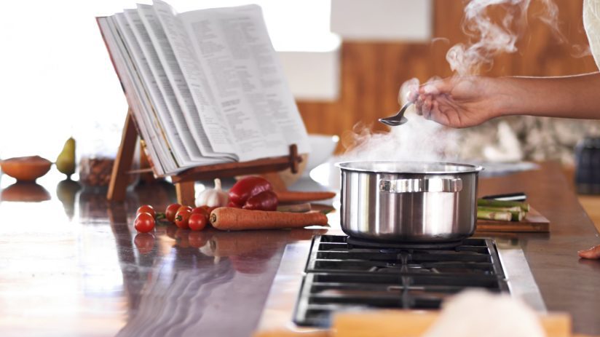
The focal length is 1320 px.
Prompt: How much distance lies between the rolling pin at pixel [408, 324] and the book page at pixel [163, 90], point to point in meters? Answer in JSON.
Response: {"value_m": 1.11}

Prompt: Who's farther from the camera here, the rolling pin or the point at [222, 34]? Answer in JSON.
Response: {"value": "point at [222, 34]"}

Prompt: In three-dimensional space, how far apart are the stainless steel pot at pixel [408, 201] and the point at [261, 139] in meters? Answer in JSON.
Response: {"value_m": 0.75}

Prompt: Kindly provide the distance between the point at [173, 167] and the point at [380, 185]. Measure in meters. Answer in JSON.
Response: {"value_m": 0.62}

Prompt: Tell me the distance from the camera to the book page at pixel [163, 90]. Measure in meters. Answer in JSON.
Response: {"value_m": 2.26}

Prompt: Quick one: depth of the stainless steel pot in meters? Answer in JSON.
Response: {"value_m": 1.73}

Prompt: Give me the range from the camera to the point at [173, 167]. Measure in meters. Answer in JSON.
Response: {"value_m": 2.23}

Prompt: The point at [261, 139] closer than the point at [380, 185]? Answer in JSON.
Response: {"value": false}

